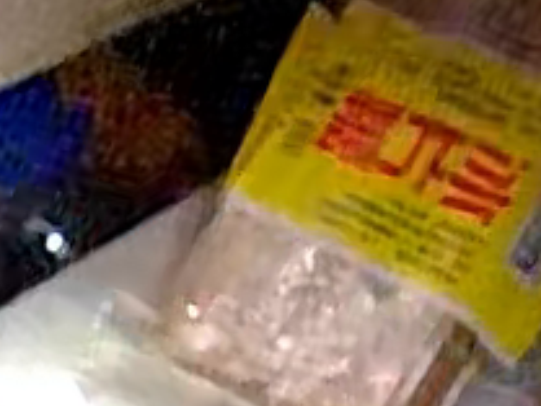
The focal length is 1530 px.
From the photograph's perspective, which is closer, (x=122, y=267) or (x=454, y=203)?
(x=454, y=203)

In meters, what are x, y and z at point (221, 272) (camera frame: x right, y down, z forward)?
(-0.013, 0.018, 0.394)

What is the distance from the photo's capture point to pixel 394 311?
1.206 feet

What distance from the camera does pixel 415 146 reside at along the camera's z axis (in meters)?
0.383

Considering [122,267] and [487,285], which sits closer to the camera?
[487,285]

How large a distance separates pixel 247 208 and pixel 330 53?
0.048m

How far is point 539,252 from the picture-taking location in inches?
14.37

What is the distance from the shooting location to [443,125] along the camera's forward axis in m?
0.382

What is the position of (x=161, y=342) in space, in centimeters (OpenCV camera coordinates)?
(-2.8, 3.6, 39.1)

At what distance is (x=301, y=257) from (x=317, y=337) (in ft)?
0.076

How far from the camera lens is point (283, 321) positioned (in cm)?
37.9

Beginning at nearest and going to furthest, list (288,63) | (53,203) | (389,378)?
(389,378) → (288,63) → (53,203)

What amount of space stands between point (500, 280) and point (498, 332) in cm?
1.3

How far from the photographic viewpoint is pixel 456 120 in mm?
380

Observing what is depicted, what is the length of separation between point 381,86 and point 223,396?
0.089 m

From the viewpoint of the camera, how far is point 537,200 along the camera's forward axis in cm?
36.4

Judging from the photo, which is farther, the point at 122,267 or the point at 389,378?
the point at 122,267

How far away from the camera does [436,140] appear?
1.247 feet

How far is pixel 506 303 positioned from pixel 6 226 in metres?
0.239

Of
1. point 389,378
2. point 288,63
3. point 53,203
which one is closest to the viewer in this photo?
point 389,378

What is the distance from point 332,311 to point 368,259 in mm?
16

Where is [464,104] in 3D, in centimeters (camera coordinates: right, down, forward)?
(4.8, -2.4, 38.1)

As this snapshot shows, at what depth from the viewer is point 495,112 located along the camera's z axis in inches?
14.77
